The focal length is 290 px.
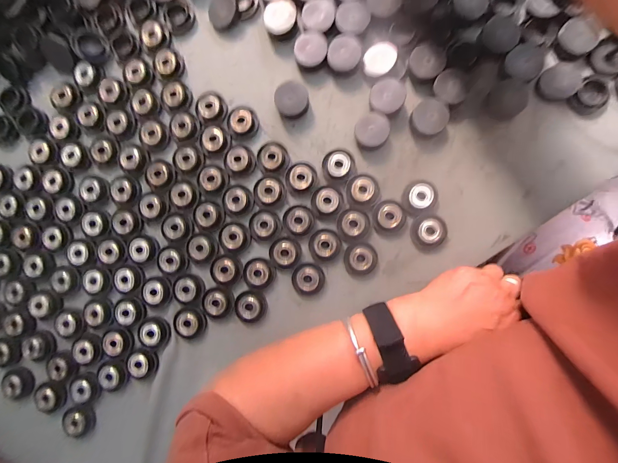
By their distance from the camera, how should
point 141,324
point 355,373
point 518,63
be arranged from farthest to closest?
point 141,324 > point 518,63 > point 355,373

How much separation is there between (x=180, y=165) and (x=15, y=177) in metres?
0.184

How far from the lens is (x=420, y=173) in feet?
0.918

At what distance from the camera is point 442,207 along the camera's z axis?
27.6cm

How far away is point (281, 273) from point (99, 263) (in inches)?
7.54

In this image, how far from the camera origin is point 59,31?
29.5cm

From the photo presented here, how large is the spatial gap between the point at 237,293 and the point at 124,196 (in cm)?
15.4

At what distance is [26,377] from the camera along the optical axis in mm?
305

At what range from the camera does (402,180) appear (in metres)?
0.281

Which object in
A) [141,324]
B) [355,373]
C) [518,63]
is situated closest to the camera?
[355,373]

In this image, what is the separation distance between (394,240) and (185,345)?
23.7 cm

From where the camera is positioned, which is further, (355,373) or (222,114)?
(222,114)

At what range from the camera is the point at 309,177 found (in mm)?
279

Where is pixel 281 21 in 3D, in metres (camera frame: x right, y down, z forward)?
(-0.027, -0.209, 0.284)

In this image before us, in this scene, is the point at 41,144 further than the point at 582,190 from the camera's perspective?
Yes

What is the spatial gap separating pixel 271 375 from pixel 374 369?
0.273ft

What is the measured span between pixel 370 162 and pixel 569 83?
0.619 feet

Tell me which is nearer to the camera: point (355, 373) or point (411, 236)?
point (355, 373)

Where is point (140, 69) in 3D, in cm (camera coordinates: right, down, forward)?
(-17.6, -16.9, 29.9)

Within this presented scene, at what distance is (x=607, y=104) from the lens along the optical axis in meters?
0.263

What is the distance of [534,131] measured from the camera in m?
0.269

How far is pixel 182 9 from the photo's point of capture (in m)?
0.299

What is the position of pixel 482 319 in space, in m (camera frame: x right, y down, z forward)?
(0.143, 0.073, 0.235)
